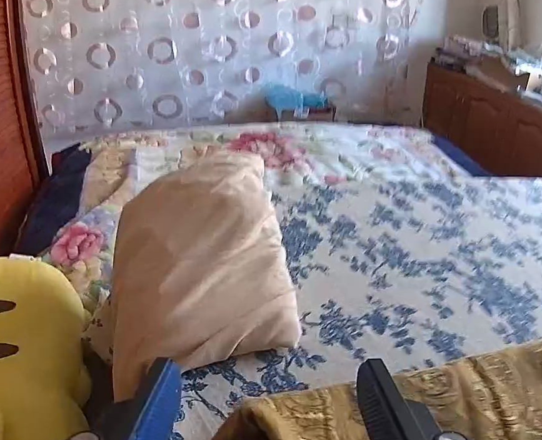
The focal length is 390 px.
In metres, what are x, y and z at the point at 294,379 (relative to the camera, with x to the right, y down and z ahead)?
(0.015, 0.101, 0.229)

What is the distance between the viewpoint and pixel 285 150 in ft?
4.12

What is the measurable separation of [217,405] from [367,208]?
0.914 ft

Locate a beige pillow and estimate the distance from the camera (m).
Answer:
(199,260), 0.281 m

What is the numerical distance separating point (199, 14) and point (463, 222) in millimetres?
1826

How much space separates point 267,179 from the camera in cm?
106.2

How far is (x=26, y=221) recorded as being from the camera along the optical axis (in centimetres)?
77.5

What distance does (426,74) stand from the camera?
2.19 m

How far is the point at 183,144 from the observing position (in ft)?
4.21

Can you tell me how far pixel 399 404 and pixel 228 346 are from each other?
16.8 centimetres

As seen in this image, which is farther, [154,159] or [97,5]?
[97,5]

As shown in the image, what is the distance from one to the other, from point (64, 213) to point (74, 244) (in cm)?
18.8

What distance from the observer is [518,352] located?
21.7 cm

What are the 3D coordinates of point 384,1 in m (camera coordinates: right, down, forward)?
(0.630, -1.262, 1.869)

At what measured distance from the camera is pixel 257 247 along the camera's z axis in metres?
0.29

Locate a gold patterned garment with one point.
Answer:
[493, 415]

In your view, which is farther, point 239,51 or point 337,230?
point 239,51

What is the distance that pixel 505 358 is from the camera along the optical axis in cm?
21.3

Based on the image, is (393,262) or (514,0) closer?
(393,262)
